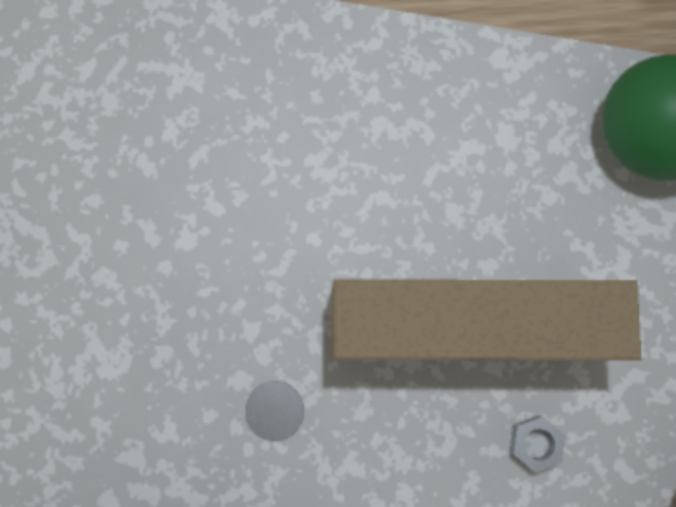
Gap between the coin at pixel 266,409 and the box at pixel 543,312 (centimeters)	1.6
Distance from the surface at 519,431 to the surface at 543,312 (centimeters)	5.4
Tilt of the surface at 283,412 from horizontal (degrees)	0
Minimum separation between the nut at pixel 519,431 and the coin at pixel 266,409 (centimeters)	7.1
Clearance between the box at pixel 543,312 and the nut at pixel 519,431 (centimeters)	1.8
